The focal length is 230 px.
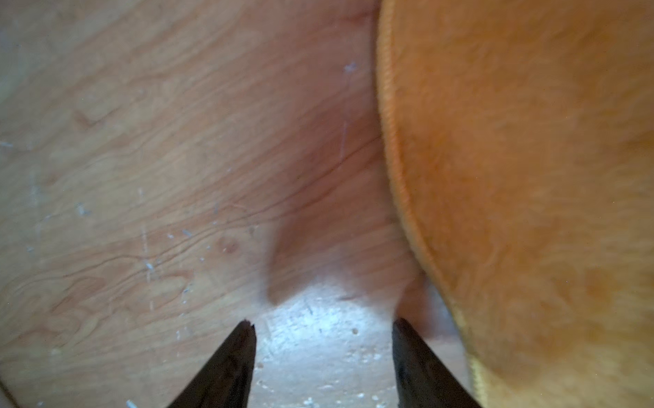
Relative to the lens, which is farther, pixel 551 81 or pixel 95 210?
pixel 95 210

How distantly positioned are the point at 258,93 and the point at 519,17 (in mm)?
83

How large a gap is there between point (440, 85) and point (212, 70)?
3.19 inches

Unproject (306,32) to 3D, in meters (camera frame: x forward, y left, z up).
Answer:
(0.078, 0.007, 0.055)

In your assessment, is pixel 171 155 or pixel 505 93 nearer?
pixel 505 93

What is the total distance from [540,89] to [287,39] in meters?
0.079

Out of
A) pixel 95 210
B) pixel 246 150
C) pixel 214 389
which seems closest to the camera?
pixel 214 389

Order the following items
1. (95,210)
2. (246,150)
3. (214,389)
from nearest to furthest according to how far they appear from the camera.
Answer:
1. (214,389)
2. (246,150)
3. (95,210)

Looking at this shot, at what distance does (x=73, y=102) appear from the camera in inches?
3.96

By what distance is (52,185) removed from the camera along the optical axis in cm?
11.4

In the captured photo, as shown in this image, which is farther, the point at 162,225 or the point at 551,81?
the point at 162,225

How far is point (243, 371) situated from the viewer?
3.27 inches

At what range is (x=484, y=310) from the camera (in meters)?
0.086

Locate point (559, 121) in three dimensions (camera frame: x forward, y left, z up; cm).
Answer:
(6.8, -6.7, 2.2)

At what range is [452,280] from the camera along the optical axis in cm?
8.4

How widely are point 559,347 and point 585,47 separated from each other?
0.089 m

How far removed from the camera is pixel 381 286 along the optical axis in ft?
0.313

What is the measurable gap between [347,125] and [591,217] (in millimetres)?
77

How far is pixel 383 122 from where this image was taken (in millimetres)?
76

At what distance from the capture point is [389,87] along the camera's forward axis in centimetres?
7.3

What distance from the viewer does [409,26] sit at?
0.069 metres

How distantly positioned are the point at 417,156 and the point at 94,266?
167 mm

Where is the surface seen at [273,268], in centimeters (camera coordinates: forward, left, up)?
(10.2, 2.4, -2.6)
